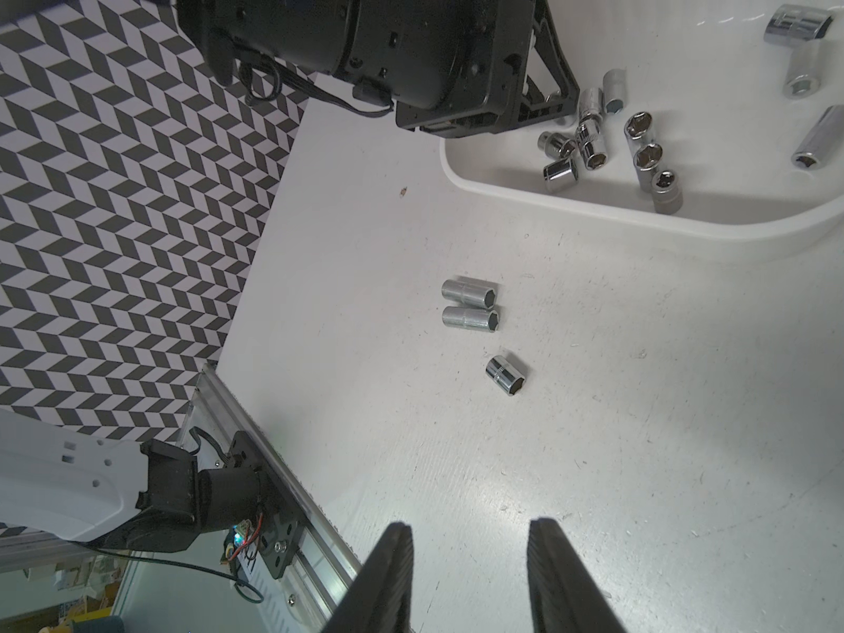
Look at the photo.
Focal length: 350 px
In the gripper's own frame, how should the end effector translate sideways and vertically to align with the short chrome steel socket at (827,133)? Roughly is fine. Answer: 7 in right / 4 in up.
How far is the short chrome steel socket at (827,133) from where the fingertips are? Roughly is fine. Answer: 10 in.
